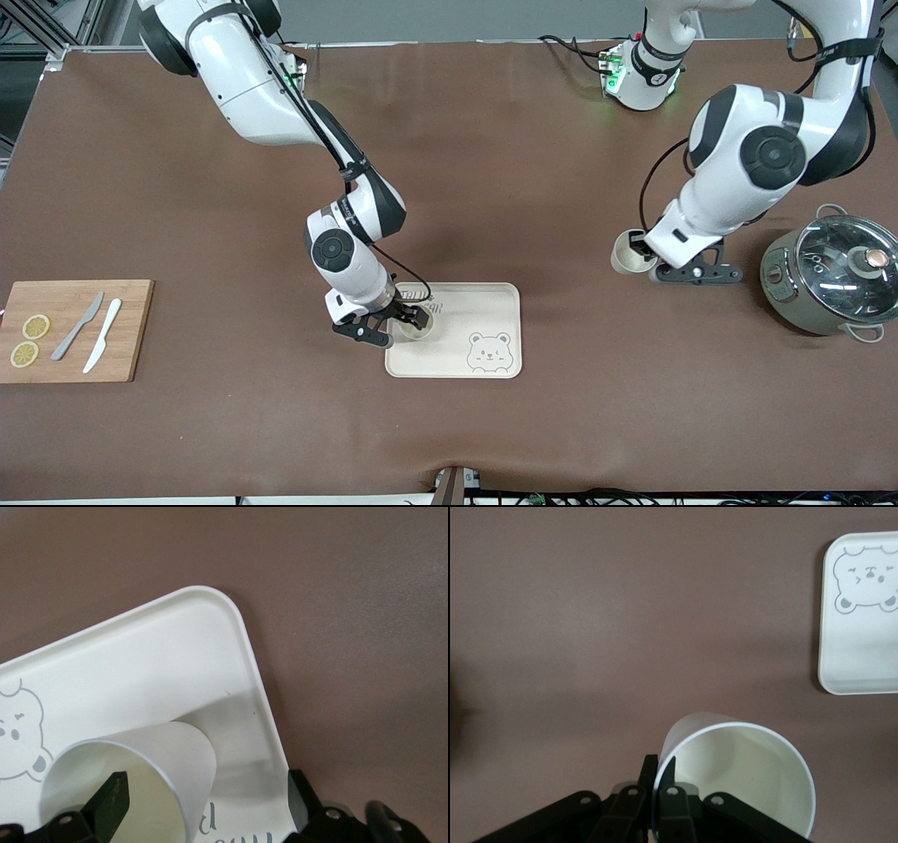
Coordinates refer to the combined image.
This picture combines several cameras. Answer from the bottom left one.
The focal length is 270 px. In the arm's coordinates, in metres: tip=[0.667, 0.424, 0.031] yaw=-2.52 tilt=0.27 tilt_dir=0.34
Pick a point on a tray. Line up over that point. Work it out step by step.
Tray: at (140, 661)
Going straight down, the gripper lands at: (208, 774)
Offset right in the image ≈ -0.061 m
Offset up in the image ≈ 0.069 m
Image right, in the arm's axes = (cos(yaw), sin(yaw)) = (cos(-2.52), sin(-2.52)) = (-0.813, -0.582)
Image up, in the arm's axes = (-sin(yaw), cos(yaw)) = (0.582, -0.813)
Move = offset right × image right + offset up × image up = -0.061 × (-0.813, -0.582) + 0.069 × (0.582, -0.813) = (0.090, -0.021) m
New position = tip + move = (0.667, 0.424) + (0.090, -0.021) = (0.757, 0.403) m
Length of the move = √(0.090² + (-0.021)²) = 0.092 m
Already lined up (within 0.02 m)? 0.092 ≥ 0.02, so no
